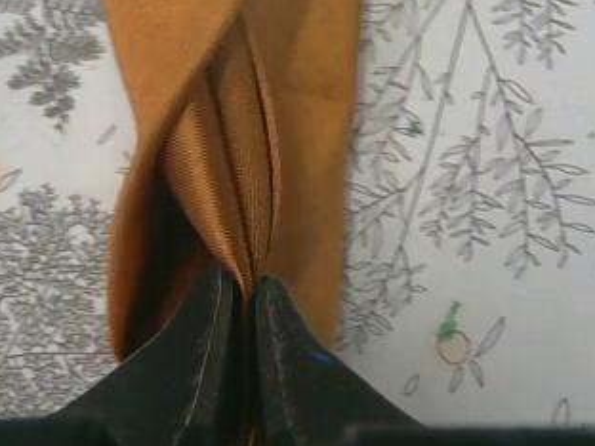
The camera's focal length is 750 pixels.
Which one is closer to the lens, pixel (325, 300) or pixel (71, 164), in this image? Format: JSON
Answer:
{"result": "pixel (325, 300)"}
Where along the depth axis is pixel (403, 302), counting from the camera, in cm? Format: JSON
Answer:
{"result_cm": 19.2}
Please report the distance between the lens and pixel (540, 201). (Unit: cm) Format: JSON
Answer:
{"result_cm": 18.5}
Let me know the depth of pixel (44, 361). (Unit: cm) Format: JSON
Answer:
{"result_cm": 21.0}
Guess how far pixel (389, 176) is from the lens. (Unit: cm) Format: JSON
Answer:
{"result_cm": 19.1}
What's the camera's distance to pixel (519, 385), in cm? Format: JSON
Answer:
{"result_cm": 18.9}
